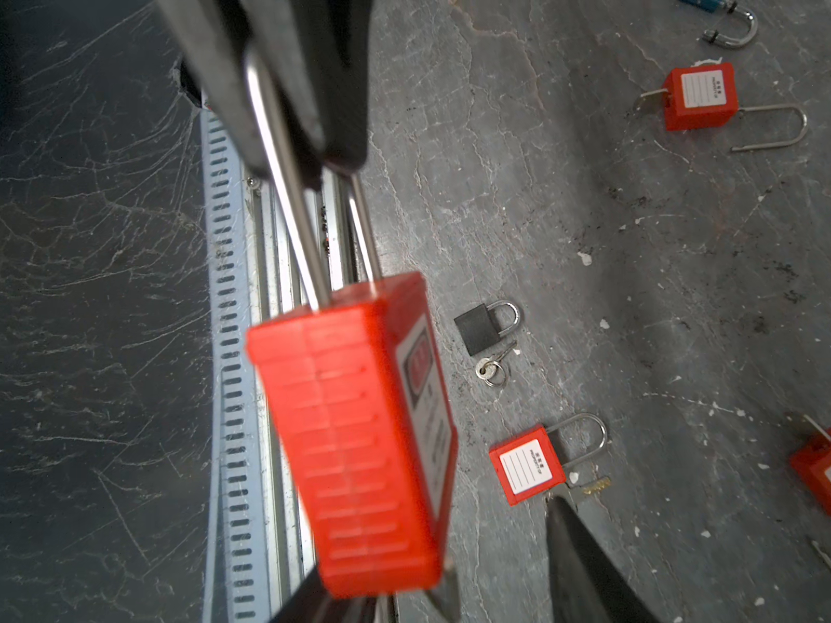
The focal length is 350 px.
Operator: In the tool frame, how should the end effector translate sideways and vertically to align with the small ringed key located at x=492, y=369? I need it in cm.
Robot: 3 centimeters right, 8 centimeters down
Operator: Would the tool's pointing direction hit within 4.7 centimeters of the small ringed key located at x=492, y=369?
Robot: no
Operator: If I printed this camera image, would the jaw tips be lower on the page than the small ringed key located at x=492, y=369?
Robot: yes
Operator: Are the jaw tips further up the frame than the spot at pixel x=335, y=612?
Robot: yes
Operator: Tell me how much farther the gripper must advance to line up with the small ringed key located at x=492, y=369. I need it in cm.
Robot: 17 centimeters
